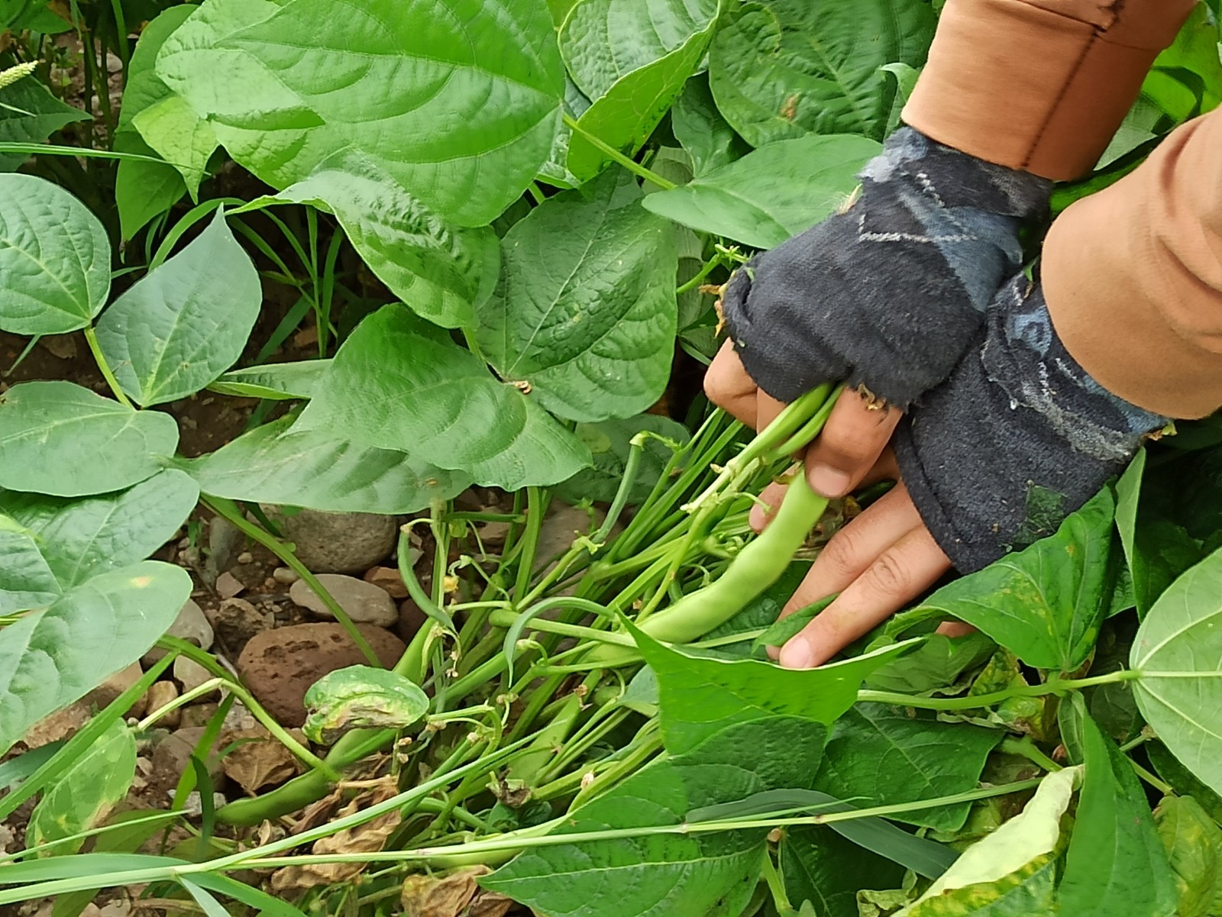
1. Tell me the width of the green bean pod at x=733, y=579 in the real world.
1.4 centimetres
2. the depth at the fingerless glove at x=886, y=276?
45.7 centimetres
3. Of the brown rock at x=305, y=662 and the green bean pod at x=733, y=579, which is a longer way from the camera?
The brown rock
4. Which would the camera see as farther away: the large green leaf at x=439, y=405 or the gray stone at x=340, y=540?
The gray stone
